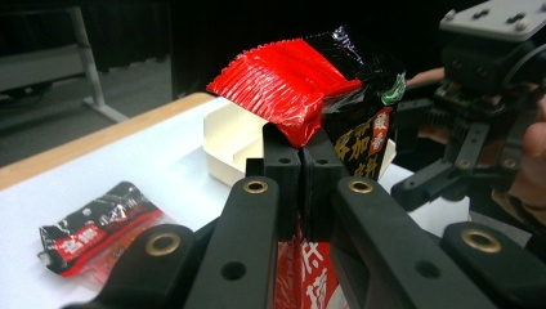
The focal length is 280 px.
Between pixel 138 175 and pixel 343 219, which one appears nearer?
pixel 343 219

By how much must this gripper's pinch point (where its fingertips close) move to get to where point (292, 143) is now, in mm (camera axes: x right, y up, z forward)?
(2, -1, -11)

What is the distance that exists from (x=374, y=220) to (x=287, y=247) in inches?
1.65

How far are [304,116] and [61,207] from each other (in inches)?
14.40

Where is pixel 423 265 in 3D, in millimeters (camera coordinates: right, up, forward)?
(28, -21, 52)

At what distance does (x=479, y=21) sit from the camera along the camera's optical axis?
186 mm

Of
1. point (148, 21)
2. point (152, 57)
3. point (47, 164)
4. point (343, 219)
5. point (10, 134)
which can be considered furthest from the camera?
point (152, 57)

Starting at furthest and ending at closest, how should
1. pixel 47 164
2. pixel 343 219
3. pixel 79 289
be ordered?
pixel 47 164 > pixel 79 289 > pixel 343 219

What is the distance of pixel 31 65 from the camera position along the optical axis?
1386mm

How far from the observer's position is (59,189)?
35.5 centimetres

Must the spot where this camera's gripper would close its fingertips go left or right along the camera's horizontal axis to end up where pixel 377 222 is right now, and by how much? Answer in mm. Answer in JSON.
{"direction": "right", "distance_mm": 19}

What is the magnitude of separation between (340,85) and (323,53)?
0.98 inches

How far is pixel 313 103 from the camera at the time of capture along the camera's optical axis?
9.8 centimetres

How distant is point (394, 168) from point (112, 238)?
432 millimetres

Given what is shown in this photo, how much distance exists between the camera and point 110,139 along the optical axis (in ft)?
1.55

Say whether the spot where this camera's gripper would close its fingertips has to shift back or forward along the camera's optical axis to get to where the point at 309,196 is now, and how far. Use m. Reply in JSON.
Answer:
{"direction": "back", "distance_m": 0.022}

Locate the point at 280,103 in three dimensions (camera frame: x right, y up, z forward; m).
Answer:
(0.002, 0.018, 0.098)

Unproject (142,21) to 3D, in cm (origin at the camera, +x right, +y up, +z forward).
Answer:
(-102.3, 104.6, 217.1)

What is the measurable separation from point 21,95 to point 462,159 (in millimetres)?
2274

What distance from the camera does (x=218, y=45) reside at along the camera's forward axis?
4.559 feet

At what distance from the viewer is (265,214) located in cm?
6.6

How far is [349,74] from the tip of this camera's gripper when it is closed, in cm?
4.2

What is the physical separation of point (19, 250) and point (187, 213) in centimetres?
16.8

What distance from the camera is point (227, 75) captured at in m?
0.11

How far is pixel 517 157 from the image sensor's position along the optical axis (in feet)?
0.56

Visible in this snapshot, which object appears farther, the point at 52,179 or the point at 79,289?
the point at 52,179

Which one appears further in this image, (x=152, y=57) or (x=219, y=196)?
(x=152, y=57)
